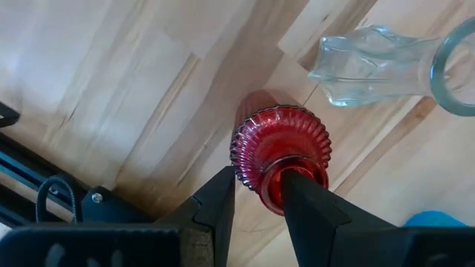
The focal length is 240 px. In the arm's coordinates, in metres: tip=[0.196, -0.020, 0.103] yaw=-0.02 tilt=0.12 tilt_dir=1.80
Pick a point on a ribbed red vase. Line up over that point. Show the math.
Ribbed red vase: pixel (280, 142)
Going straight down, the gripper lands at: (261, 177)
Offset right in the image ≈ 0.010 m
Offset up in the image ≈ 0.014 m
Image right, in the arm's axes = (cos(yaw), sin(yaw)) = (cos(-0.02), sin(-0.02)) = (1.000, -0.020)
Image up, in the arm's axes = (-sin(yaw), cos(yaw)) = (0.020, 1.000)
Move = offset right · image right + offset up · image up = 0.010 · (1.000, -0.020) + 0.014 · (0.020, 1.000) = (0.010, 0.014) m
Target = tip + move = (0.196, -0.020) + (0.010, 0.014) = (0.206, -0.006) m
Distance to move = √(0.010² + 0.014²) = 0.017 m
Lined up before moving (within 0.02 m)? 0.017 < 0.02, so yes
